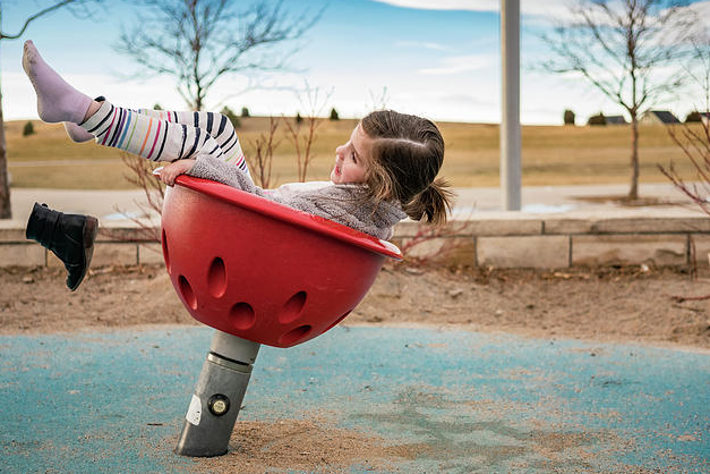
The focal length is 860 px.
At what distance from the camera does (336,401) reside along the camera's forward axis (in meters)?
4.23

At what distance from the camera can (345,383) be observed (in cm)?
460

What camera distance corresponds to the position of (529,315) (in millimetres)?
6491

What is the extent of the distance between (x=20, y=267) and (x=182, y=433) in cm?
473

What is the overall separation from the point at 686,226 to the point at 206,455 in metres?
5.47

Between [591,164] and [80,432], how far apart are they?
23.2m

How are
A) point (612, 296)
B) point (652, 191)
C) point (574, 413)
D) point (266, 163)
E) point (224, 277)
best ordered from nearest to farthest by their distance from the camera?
point (224, 277) → point (574, 413) → point (612, 296) → point (266, 163) → point (652, 191)

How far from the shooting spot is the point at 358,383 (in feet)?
15.1

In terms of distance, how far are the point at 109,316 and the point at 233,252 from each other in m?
3.71

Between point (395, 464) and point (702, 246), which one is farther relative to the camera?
point (702, 246)

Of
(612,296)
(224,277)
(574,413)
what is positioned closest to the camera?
(224,277)

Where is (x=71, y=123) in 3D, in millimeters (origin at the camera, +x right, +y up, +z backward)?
(-969, 390, -2929)

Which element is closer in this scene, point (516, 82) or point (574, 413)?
point (574, 413)

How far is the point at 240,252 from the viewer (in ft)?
9.41

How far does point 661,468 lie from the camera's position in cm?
329

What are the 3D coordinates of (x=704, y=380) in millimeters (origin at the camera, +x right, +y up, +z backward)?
(1902, -779, -4707)

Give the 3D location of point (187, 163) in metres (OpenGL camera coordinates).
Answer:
(-0.56, 0.25, -2.88)

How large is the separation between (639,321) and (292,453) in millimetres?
3543

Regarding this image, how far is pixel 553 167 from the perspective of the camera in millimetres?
24991

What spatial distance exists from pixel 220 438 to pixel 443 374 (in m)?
1.80

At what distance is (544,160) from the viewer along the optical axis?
2665 centimetres

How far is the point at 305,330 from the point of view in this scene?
3129 mm

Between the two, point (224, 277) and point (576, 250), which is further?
point (576, 250)
